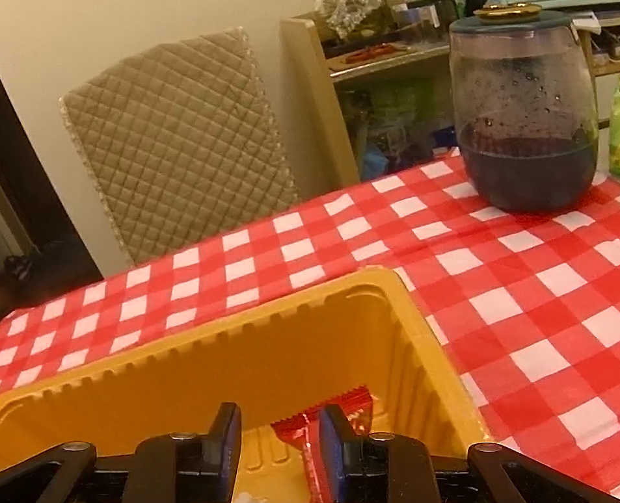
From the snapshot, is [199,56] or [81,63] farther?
[81,63]

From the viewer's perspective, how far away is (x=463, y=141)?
0.396 m

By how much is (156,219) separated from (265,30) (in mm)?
541

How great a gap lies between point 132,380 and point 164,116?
2.726 feet

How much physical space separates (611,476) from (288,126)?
115.4 cm

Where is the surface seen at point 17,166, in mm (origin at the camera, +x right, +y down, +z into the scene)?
(-1833, -585, 2654)

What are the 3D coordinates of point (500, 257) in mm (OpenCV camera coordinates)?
(142, 2, 344)

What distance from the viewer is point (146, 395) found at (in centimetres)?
26.2

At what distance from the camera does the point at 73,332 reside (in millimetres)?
433

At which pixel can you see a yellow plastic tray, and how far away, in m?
(183, 362), 0.259 m

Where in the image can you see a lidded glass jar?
[521, 130]

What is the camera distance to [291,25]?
3.069 ft

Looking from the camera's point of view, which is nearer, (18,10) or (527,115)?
(527,115)

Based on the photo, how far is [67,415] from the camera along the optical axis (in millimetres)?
262

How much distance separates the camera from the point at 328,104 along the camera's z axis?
3.074 ft

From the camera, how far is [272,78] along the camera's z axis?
46.42 inches

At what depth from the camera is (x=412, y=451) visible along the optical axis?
88mm

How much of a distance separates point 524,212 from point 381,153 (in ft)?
2.468

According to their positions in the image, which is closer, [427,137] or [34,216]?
[427,137]
